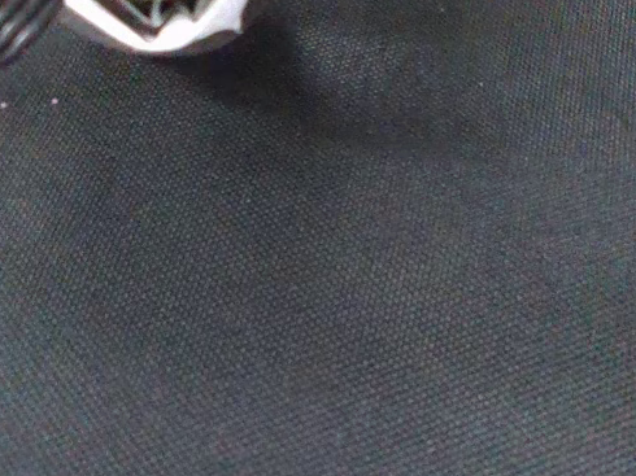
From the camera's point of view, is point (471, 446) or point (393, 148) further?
point (393, 148)

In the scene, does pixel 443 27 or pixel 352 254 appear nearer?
pixel 352 254

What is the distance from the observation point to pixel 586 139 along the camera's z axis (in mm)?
115

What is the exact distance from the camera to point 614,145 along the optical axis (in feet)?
0.375

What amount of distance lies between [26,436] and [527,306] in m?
0.062

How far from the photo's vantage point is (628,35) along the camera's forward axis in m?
0.125

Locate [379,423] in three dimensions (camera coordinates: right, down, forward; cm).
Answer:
(0.7, 2.2, 9.3)

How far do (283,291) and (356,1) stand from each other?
5.2 cm

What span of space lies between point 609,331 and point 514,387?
0.048 feet

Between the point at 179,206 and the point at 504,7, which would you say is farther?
the point at 504,7

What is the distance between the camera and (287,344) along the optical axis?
9.7 centimetres

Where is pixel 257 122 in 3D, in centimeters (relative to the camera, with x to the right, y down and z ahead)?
(-0.9, -1.7, 11.4)

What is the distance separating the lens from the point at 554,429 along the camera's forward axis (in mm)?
93

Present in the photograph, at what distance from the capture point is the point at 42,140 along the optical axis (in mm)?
111

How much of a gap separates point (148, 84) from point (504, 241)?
2.19 inches

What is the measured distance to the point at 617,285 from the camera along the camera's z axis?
0.337 ft

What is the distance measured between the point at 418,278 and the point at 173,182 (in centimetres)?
3.6

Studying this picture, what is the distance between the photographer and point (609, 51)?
123mm

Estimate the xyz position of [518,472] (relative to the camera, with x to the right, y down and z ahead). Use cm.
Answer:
(2.3, 2.7, 9.0)

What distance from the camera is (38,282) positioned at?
10.0cm

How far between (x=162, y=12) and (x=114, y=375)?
0.044m
